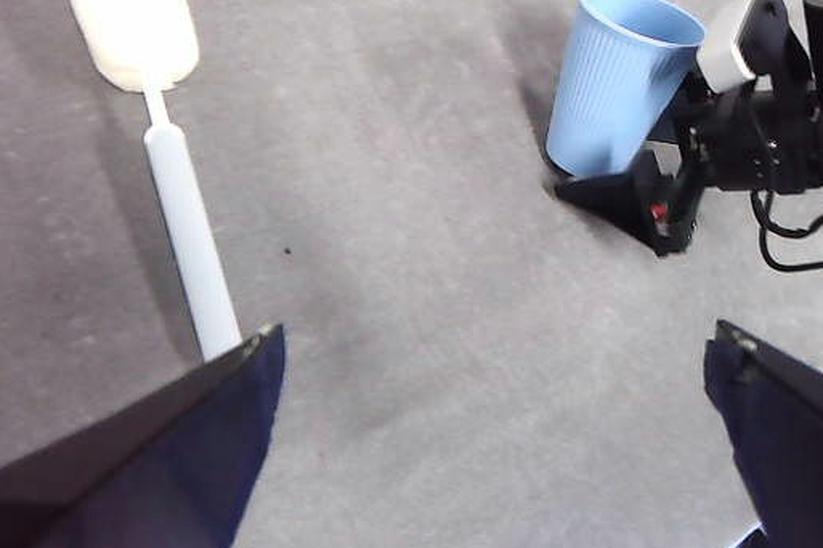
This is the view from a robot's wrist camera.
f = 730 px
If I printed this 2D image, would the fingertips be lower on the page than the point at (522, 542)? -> no
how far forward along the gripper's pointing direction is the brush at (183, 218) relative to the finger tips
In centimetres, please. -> 23.8 cm
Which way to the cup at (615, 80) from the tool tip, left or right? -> right
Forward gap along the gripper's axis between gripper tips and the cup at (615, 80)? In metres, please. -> 0.323 m
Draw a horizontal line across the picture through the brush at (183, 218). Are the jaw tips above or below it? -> below
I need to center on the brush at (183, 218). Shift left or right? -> left
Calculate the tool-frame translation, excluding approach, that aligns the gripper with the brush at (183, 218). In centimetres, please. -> 16.0 cm left, 6.7 cm down
